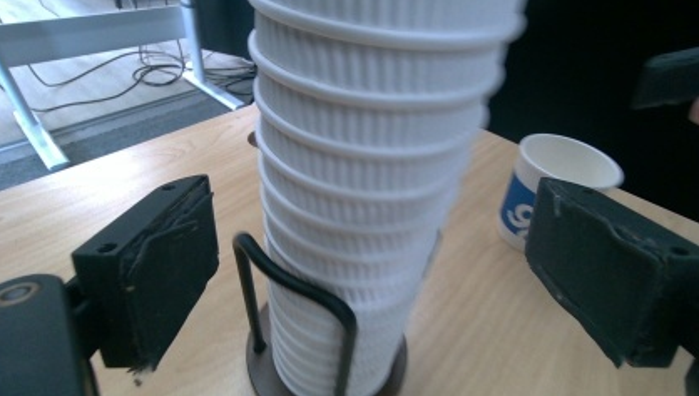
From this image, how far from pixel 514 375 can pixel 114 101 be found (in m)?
1.95

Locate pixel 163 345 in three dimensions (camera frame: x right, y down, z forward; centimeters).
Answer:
(-3.8, 3.0, 7.3)

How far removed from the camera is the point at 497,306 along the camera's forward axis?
292 millimetres

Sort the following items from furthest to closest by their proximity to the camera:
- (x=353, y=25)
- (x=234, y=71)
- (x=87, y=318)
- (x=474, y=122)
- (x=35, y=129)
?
(x=234, y=71), (x=35, y=129), (x=474, y=122), (x=353, y=25), (x=87, y=318)

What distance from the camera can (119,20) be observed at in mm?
1504

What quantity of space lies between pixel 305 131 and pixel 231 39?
2153 millimetres

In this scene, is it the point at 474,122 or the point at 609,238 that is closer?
the point at 609,238

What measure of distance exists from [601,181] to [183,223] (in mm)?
337

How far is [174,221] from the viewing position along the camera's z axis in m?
0.08

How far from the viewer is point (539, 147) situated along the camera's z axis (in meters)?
0.33

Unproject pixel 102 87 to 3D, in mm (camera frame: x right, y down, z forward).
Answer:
(-1195, -535, 1746)

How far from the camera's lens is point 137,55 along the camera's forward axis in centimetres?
206.0

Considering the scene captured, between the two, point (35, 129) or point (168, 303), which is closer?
point (168, 303)

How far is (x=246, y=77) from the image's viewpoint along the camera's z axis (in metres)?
1.97

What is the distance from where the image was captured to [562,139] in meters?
0.33

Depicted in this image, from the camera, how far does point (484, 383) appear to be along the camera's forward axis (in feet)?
0.80

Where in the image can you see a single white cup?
(530, 177)

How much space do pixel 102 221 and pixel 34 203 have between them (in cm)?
7.0
